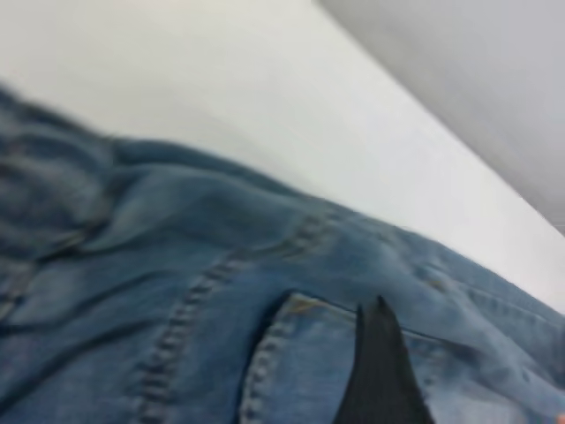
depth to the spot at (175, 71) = 19.7 cm
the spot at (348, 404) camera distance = 8.7 cm
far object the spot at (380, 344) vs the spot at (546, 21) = The spot at (546, 21)
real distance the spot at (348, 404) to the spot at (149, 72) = 14.3 cm
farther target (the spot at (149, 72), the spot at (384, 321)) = The spot at (149, 72)
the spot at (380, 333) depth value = 11.0 cm
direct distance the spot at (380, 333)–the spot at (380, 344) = 0.5 cm
